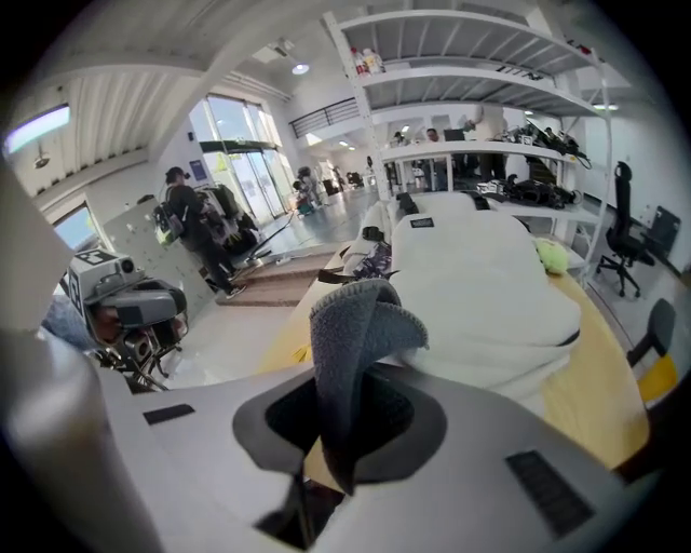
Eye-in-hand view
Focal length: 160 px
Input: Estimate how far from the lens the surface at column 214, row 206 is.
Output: 2391 millimetres
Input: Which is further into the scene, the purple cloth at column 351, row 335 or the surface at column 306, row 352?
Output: the surface at column 306, row 352
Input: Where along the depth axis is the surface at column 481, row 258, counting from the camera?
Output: 196 millimetres
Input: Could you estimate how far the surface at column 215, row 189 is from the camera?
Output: 2384 millimetres
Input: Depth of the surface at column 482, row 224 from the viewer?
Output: 239 millimetres
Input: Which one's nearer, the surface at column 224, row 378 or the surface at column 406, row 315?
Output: the surface at column 406, row 315
